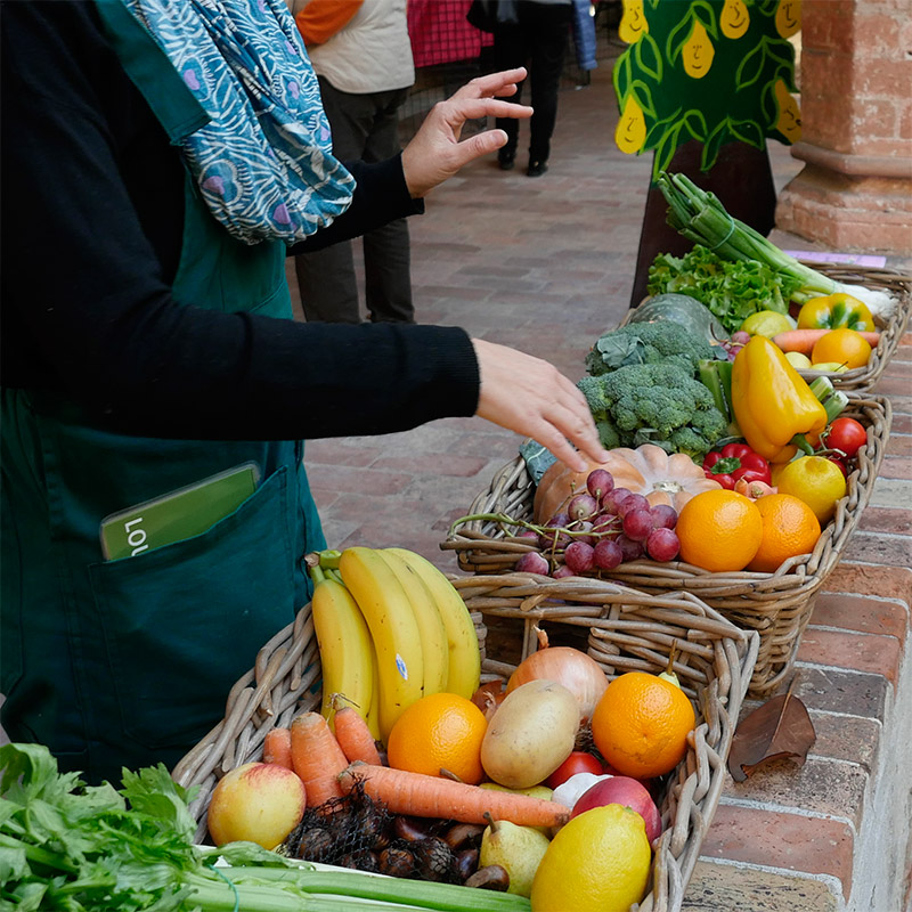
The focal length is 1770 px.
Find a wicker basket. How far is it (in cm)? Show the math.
Pixel: (718, 591)
Opposite edges: (441, 546), (841, 553)
Span in the image = sqrt((841 - 441)^2 + (553 - 546)^2) = 400 px
Real span: about 35.7 cm
Distance from the camera = focal length * real span / span in the image = 1770 * 35.7 / 400 = 158.0 cm
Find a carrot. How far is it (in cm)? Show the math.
Pixel: (450, 797)
Opposite edges: (339, 779), (567, 820)
Span in the image = sqrt((567 - 339)^2 + (820 - 779)^2) = 232 px
Real span: about 17.5 cm
Distance from the camera = focal length * real span / span in the image = 1770 * 17.5 / 232 = 133.5 cm
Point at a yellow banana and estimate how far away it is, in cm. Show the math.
Pixel: (387, 632)
Opposite edges: (361, 547), (405, 709)
Span in the image = sqrt((405 - 361)^2 + (709 - 547)^2) = 168 px
Real span: about 13.9 cm
Distance from the camera = focal length * real span / span in the image = 1770 * 13.9 / 168 = 146.4 cm
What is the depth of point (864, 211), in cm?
285.6
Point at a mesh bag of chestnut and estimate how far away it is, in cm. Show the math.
Pixel: (390, 843)
Opposite edges: (299, 824), (502, 868)
Span in the image = sqrt((502 - 299)^2 + (868 - 824)^2) = 208 px
Real span: about 15.3 cm
Distance from the camera = focal length * real span / span in the image = 1770 * 15.3 / 208 = 130.2 cm
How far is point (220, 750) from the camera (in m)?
1.36
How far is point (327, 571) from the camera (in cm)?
156.8
